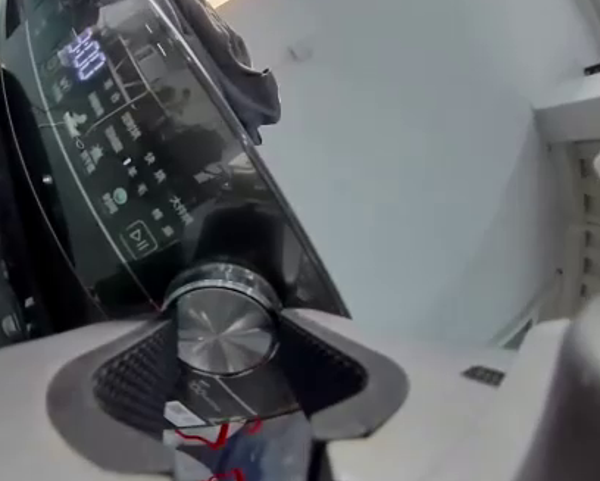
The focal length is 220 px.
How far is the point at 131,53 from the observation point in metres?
0.07

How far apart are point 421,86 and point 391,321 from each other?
103.8 cm

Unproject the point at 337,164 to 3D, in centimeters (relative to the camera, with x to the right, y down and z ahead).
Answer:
(15.2, -28.7, 83.9)

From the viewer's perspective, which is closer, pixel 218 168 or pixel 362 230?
pixel 218 168

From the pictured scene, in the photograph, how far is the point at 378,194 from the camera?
0.90m

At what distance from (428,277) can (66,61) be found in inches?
49.47

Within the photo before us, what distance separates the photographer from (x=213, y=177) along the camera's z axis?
0.10m

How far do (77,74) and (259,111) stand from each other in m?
0.32

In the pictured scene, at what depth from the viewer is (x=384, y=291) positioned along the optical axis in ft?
3.36

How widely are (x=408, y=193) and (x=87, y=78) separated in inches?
40.17

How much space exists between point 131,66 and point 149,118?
3.6 centimetres

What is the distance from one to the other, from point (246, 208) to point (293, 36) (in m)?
0.97

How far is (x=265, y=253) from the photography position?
0.11 m

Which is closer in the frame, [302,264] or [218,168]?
[218,168]

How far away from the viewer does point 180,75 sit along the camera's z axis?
0.08 m

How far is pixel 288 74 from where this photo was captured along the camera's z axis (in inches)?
28.30

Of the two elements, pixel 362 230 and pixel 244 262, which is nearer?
pixel 244 262

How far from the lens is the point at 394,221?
93.4 cm

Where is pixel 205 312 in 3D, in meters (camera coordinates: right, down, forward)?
(-0.042, 0.035, 0.096)

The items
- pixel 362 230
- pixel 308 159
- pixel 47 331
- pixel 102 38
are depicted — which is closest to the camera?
pixel 102 38

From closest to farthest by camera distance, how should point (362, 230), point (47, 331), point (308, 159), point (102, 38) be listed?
1. point (102, 38)
2. point (47, 331)
3. point (308, 159)
4. point (362, 230)

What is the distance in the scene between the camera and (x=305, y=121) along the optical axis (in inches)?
30.68

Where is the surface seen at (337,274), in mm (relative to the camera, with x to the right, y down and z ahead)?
(157, 141, 966)
